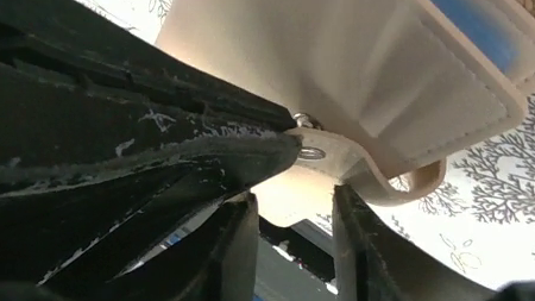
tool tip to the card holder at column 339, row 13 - 6.0 cm
